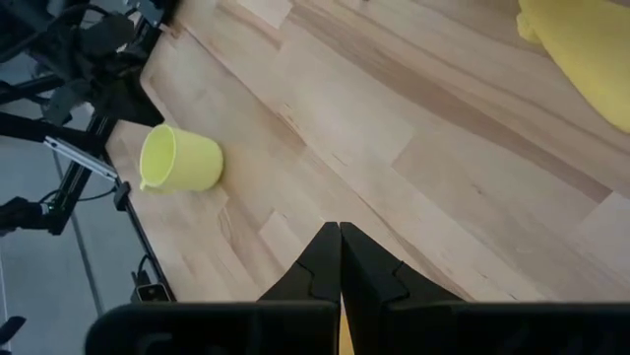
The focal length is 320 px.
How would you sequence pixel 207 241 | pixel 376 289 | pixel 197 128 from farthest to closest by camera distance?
1. pixel 197 128
2. pixel 207 241
3. pixel 376 289

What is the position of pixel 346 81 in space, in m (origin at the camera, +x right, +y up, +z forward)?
(0.041, 0.119, 0.386)

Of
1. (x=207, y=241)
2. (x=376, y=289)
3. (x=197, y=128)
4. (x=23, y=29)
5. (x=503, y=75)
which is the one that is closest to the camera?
(x=376, y=289)

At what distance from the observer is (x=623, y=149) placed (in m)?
0.238

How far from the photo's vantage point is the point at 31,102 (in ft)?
2.018

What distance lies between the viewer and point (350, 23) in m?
0.394

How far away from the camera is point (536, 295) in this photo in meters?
0.254

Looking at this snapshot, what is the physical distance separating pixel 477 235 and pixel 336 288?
0.866 feet

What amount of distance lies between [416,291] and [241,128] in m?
0.445

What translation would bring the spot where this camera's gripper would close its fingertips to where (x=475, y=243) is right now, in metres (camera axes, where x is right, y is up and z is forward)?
(0.135, -0.038, 0.175)

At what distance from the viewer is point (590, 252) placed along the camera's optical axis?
0.240 metres

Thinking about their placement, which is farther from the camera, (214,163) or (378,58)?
(214,163)

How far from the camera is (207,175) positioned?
18.42 inches

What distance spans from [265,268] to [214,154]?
0.185 meters

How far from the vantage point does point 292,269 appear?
71 millimetres

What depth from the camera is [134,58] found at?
66.6 cm

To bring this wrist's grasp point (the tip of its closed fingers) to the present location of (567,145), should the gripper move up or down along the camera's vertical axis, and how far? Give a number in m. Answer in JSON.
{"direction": "up", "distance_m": 0.046}

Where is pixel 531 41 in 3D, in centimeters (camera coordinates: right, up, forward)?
(19.4, 12.2, 28.1)

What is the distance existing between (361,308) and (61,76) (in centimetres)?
46.5

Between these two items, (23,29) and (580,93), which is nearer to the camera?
(580,93)

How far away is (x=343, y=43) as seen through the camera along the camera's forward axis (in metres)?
0.396

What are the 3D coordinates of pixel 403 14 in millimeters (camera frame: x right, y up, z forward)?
(101, 186, 357)

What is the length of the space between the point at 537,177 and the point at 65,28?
1.741ft

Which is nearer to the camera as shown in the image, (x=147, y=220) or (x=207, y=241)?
(x=207, y=241)

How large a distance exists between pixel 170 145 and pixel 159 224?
0.179 m

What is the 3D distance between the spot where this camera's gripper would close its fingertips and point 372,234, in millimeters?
240

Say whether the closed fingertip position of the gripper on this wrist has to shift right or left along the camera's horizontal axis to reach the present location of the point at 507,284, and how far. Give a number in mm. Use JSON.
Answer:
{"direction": "right", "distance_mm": 153}
